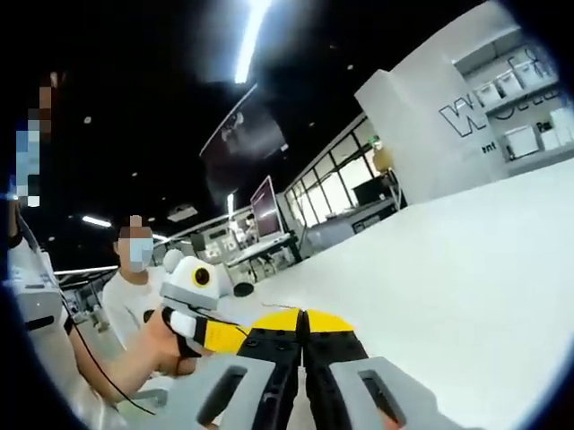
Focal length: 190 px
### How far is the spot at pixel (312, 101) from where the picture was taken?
About 272.8 cm from the camera.

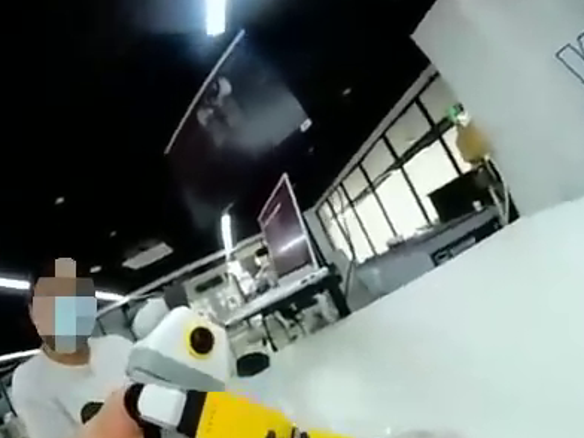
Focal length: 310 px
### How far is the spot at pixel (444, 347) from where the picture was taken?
About 30.2 cm from the camera.

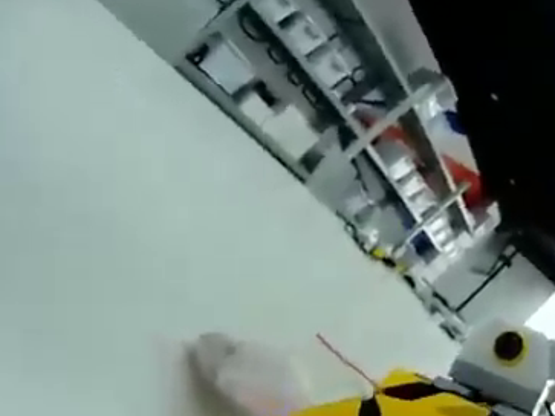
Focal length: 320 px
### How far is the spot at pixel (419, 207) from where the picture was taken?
About 327.2 cm from the camera.

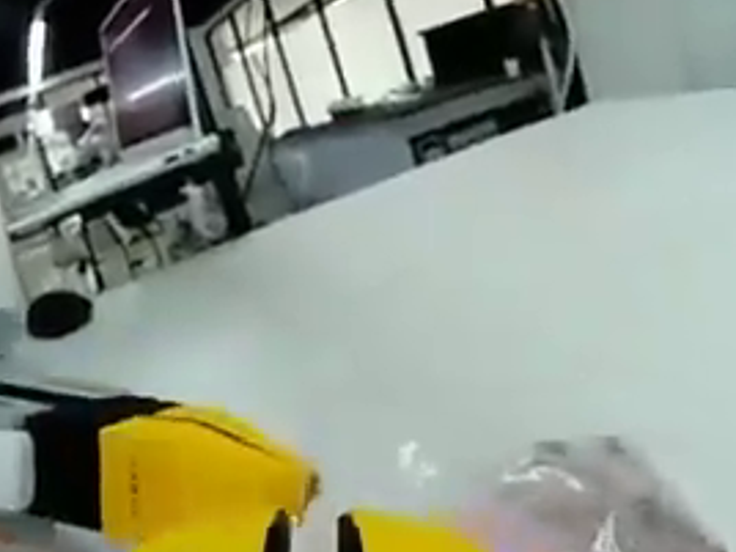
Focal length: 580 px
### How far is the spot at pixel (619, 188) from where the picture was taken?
About 49.6 cm from the camera.

